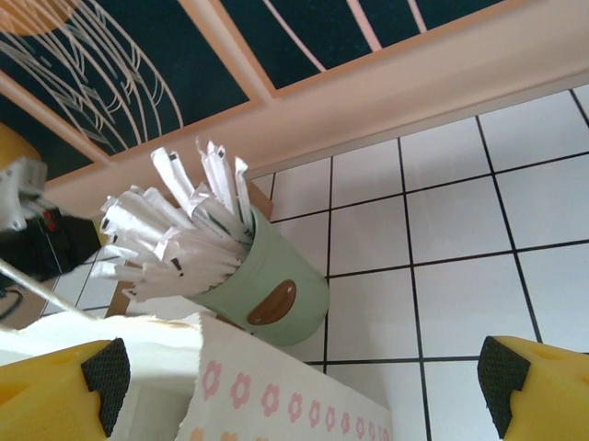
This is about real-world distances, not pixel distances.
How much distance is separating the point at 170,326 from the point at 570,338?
32.1 centimetres

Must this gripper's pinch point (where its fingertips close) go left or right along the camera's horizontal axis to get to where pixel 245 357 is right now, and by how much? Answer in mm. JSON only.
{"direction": "left", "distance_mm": 23}

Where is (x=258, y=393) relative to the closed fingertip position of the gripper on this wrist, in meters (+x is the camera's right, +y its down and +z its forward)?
(-0.018, 0.043, 0.072)

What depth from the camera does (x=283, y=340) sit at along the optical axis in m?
0.40

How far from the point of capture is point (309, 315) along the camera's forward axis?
39.2 cm

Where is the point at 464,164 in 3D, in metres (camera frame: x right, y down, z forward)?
(0.204, -0.072, 0.434)

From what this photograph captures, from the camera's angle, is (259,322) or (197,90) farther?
(197,90)

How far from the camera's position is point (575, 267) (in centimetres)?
32.4

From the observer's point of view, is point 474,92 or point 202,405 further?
point 474,92

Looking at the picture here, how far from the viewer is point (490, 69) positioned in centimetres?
44.8

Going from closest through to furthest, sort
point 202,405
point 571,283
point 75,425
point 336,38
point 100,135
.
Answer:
point 75,425
point 202,405
point 571,283
point 336,38
point 100,135

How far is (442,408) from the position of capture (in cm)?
31.6

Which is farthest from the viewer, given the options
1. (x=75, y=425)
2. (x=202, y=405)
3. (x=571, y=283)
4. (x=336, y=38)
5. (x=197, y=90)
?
(x=197, y=90)

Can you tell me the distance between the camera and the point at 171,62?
0.48 metres

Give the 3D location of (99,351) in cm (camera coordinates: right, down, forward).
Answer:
(-4.5, 2.9, 8.3)

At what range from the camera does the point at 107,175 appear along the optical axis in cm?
70.2

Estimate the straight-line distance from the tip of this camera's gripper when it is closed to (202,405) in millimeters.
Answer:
60

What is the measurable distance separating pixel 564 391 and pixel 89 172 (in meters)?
0.79

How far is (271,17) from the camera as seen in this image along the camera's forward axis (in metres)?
0.42

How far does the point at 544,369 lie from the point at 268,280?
0.27 metres

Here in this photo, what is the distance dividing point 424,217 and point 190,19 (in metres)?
0.36

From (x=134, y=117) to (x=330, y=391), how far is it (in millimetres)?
519

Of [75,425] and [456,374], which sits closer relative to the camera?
[75,425]

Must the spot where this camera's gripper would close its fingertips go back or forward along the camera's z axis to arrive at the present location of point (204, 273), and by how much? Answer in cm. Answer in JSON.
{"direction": "forward", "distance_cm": 18.5}

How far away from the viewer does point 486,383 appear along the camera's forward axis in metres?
0.09

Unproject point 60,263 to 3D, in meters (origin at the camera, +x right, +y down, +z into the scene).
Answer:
(-0.237, 0.039, 0.365)

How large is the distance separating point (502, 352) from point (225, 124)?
540mm
